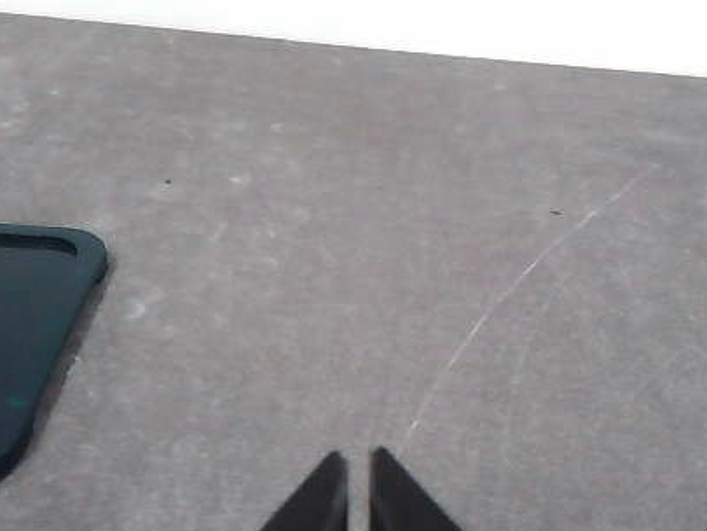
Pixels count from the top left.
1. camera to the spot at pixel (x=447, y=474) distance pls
28.0 cm
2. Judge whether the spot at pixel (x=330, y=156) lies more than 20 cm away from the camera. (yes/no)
yes
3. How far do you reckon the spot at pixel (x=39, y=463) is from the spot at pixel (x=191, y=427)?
5.2 cm
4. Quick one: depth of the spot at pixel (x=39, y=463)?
26.7 cm
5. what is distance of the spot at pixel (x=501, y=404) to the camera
31.5 cm
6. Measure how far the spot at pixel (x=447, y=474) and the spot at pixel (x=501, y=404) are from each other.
4.7 cm
